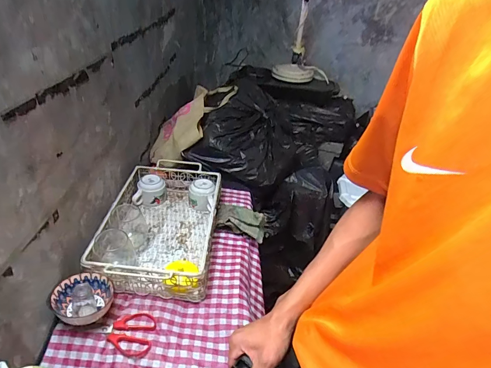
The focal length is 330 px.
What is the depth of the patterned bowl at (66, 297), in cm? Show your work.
Edges: (49, 299), (113, 299)
True size ≈ 12.3 cm
Apparent size = 113 - 49 = 64 px
Depth = focal length × true size / apparent size = 330 × 12.3 / 64 = 63.4 cm
